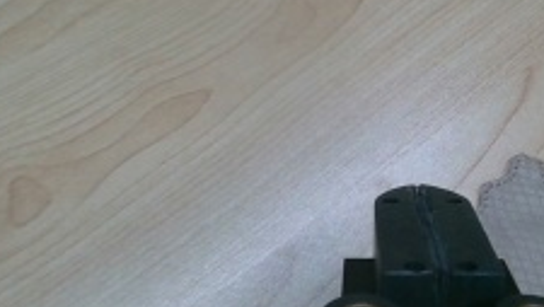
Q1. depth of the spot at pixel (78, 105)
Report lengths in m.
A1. 0.170 m

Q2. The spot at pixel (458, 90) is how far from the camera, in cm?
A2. 16.2 cm

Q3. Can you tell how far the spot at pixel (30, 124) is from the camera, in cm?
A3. 16.8 cm

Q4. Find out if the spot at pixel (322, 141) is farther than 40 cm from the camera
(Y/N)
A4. N

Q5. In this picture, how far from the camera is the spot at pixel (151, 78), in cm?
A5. 17.3 cm

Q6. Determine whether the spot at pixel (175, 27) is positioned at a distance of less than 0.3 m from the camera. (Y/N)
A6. Y

